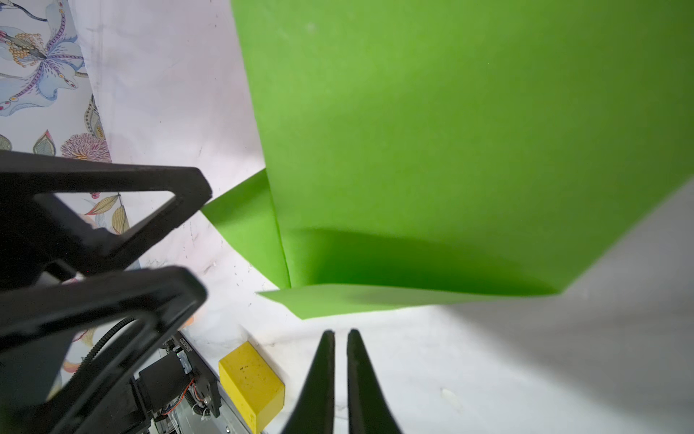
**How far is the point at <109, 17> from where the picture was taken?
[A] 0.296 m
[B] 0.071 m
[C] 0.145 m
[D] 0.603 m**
[A] 0.296 m

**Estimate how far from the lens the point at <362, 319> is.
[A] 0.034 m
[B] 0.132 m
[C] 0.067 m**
[B] 0.132 m

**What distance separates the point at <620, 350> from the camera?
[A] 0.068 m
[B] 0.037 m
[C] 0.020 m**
[A] 0.068 m

